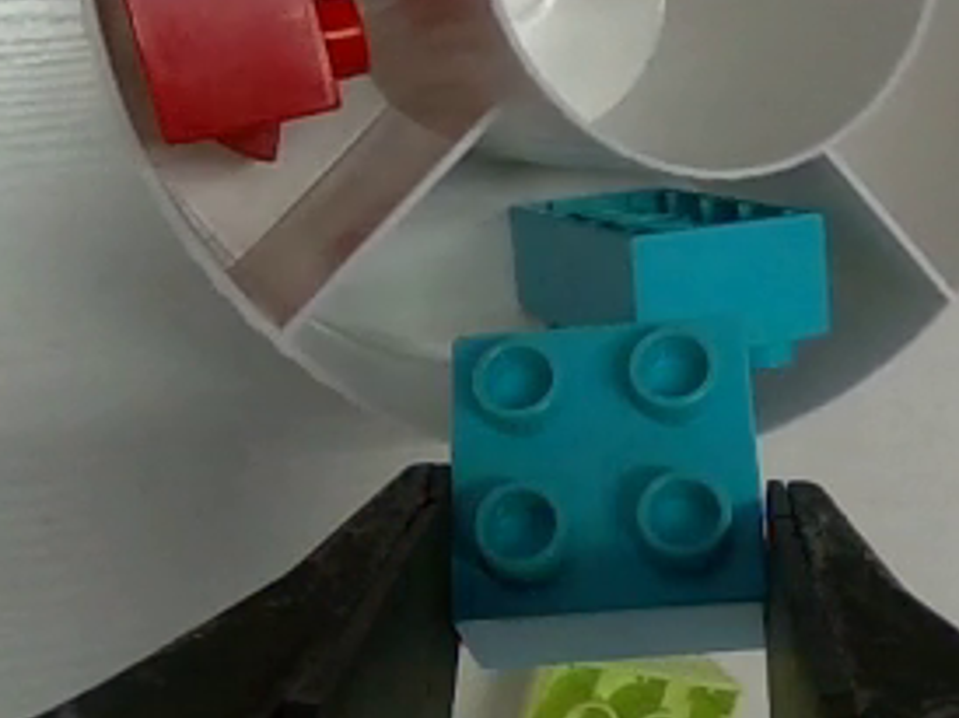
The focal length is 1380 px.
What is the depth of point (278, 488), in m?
0.276
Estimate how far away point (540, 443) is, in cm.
14.1
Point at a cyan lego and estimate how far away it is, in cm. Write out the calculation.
Location: (603, 443)
Edges: (590, 326), (615, 658)
Apparent size = sqrt((615 - 590)^2 + (658 - 326)^2) = 333 px
Physical size: about 3.5 cm
Distance = focal length * physical size / apparent size = 1380 * 3.5 / 333 = 14.5 cm
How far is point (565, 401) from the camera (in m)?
0.143
